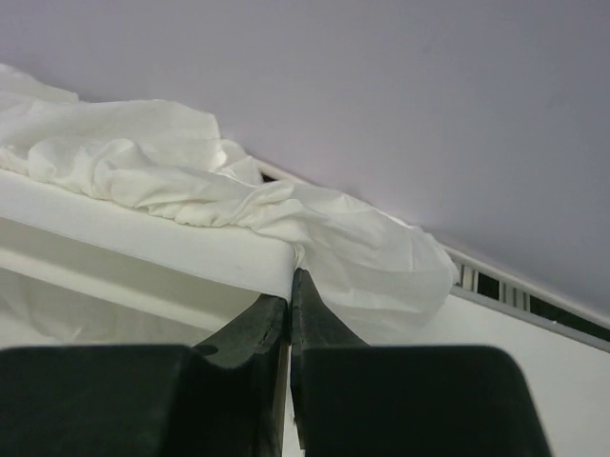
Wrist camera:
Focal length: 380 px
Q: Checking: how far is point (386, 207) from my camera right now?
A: about 381 mm
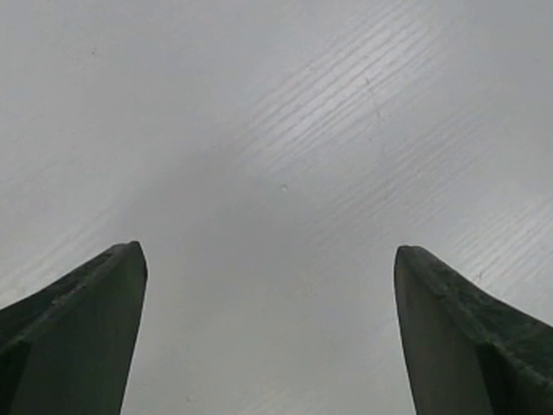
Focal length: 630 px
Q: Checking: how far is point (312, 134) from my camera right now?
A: about 335 mm
